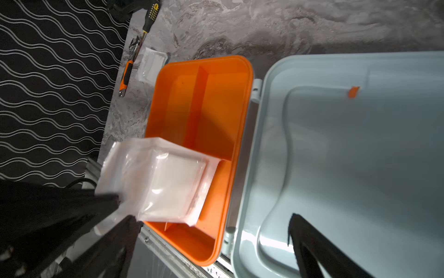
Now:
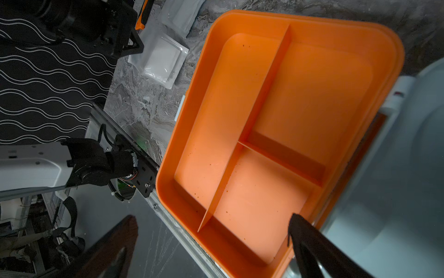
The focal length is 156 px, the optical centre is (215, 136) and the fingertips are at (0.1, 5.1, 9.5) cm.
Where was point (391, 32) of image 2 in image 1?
[243, 58]
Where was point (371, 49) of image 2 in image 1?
[242, 69]
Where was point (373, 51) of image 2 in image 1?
[243, 69]
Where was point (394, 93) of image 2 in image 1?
[253, 89]
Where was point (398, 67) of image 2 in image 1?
[251, 75]
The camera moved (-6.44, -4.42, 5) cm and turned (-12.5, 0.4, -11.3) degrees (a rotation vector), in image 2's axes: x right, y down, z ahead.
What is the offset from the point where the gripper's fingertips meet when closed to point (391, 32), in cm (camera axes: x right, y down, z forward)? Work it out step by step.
Same point in image 1: (243, 58)
Lens distortion: small
With the camera's turn undone = (243, 58) rotated by (12.5, -0.4, 11.3) degrees = (266, 18)
Parallax in x = 266 - 391 = -125 px
Pixels from centre = 266 - 215 = 51 px
Depth = (focal length * move right - pixels from centre * move ahead) / parallax = (156 * (-6.44) - 51 * 5) / (-125) = (-1004.64 - 255) / (-125) = -1259.64 / (-125) = 10.1 cm
Right of the camera ~ 11.5 cm
Down from the camera ~ -6.3 cm
Offset = (right, down, depth) - fingertips = (11.5, -6.3, 10.1) - (0.1, 5.1, 9.5) = (11.4, -11.4, 0.6) cm
Would the fingertips close on that exact spot? no
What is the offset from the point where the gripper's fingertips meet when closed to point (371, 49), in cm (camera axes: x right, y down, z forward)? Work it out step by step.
Same point in image 1: (242, 69)
Lens distortion: small
With the camera's turn undone = (242, 69) rotated by (12.5, -0.4, 11.3) degrees = (262, 32)
Parallax in x = 262 - 371 = -109 px
Pixels from centre = 262 - 215 = 47 px
Depth = (focal length * move right - pixels from centre * move ahead) / parallax = (156 * (-6.44) - 47 * 5) / (-109) = (-1004.64 - 235) / (-109) = -1239.64 / (-109) = 11.4 cm
Right of the camera ~ 11.5 cm
Down from the camera ~ -5.9 cm
Offset = (right, down, depth) - fingertips = (11.5, -5.9, 11.4) - (0.1, 5.1, 9.5) = (11.4, -11.0, 1.9) cm
Would the fingertips close on that exact spot? no
